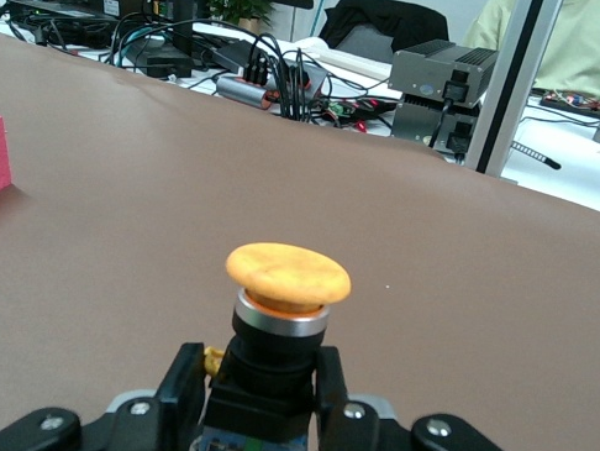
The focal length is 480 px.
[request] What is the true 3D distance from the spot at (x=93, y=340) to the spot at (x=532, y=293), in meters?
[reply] They're about 0.31 m apart.
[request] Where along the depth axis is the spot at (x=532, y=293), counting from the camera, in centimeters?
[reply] I'd estimate 36 cm.
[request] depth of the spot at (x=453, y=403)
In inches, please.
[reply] About 10 in.
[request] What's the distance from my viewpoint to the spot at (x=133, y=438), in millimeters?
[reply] Looks like 105 mm.
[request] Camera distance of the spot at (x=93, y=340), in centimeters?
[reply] Maybe 26 cm.
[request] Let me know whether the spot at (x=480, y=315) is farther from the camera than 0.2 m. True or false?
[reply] true
